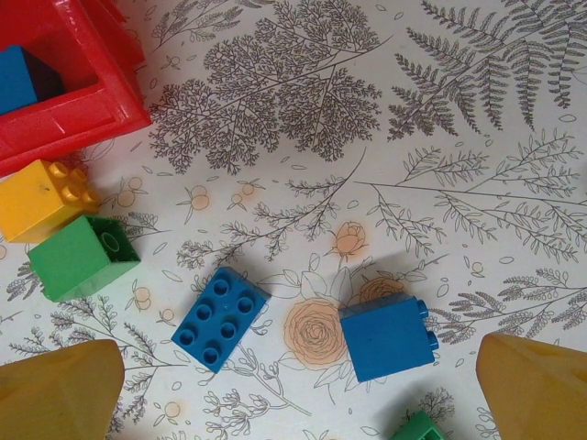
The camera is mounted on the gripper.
Under 40 centimeters from the camera, the blue plastic cube brick seen at (390,336)? Return a boolean.
True
From the camera, how far is the point at (224,401)? In centimeters, please. Reply in plain English.
20.6 centimeters, roughly.
How far is the point at (463,329) from me, looking through this camera? In centimeters, please. Reply in plain English.
19.9 centimeters, roughly.
How far does the point at (224,401) sit from the blue plastic cube brick seen at (390,336)? In centimeters, please. Reply in plain English.
I'd say 10.6 centimeters.
How far from the point at (260,263) is the point at (452,268)? In centimeters, please. Reply in plain English.
11.0 centimeters
